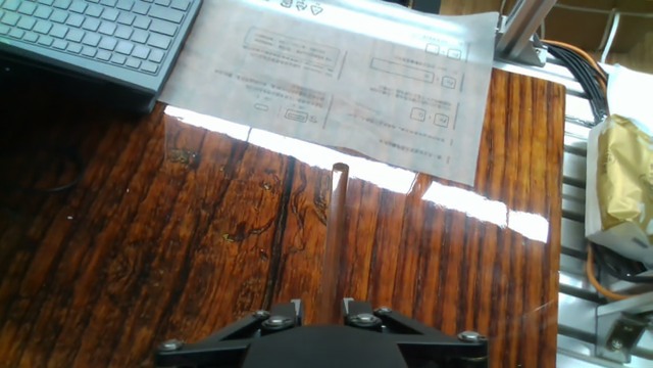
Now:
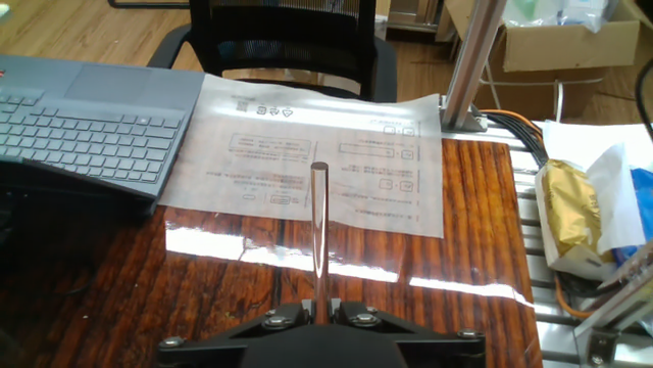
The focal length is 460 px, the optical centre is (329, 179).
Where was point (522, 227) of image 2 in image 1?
[563, 186]
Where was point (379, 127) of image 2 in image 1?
[421, 43]
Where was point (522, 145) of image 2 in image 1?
[581, 90]
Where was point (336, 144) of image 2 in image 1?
[368, 58]
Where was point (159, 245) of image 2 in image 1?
[156, 148]
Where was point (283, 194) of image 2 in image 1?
[300, 110]
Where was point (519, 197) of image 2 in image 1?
[566, 151]
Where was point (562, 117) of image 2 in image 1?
[609, 52]
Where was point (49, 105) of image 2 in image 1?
out of view
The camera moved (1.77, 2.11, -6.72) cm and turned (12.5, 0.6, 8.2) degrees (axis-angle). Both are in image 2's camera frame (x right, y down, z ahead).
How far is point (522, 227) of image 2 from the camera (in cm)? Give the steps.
In image 1: (563, 186)
Lens distortion: small
With the camera's turn undone = (563, 186) rotated by (-12.5, -0.6, -8.2) degrees = (567, 254)
Disparity in x = 567 − 522 = 45 px
Pixels from centre = 567 − 329 = 238 px
Depth = (focal length × move right − pixels from centre × move ahead) / disparity = (460 × 1.77 − 238 × (-6.72)) / 45 = (814.2 − (-1599.36)) / 45 = 2413.56 / 45 = 53.6 cm
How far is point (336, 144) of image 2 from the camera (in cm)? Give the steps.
In image 1: (368, 58)
Lens distortion: small
With the camera's turn undone = (368, 58) rotated by (-12.5, -0.6, -8.2) degrees = (352, 157)
Disparity in x = 352 − 336 = 16 px
Pixels from centre = 352 − 329 = 23 px
Depth = (focal length × move right − pixels from centre × move ahead) / disparity = (460 × 1.77 − 23 × (-6.72)) / 16 = (814.2 − (-154.56)) / 16 = 968.76 / 16 = 60.5 cm
